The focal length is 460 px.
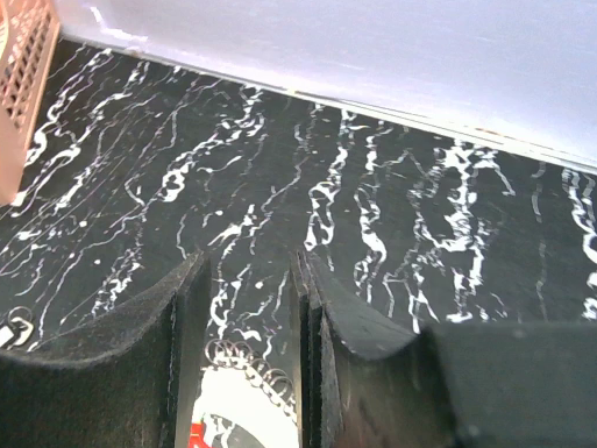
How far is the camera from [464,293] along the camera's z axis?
1.424 ft

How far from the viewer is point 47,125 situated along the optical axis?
0.514m

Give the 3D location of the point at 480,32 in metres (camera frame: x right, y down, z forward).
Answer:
(0.189, -0.200, 0.476)

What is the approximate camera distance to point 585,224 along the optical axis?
48.8cm

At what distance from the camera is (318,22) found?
0.517 metres

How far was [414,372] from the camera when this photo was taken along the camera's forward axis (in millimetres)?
44

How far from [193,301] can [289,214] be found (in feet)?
1.167

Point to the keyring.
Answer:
(250, 425)

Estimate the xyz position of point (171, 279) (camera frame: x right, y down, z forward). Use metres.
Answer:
(-0.032, 0.014, 0.114)

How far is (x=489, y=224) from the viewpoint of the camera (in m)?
0.480

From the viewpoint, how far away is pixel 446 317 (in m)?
0.419

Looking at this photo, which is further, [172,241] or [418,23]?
[418,23]

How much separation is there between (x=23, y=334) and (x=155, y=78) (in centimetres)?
34.2

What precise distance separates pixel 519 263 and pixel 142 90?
469 mm

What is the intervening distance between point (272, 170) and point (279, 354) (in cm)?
20.1

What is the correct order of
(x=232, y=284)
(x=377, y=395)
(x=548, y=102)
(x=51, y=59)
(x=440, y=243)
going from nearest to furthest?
(x=377, y=395)
(x=232, y=284)
(x=440, y=243)
(x=548, y=102)
(x=51, y=59)

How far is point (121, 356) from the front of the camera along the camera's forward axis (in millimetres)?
62

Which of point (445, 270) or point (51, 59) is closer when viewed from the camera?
point (445, 270)
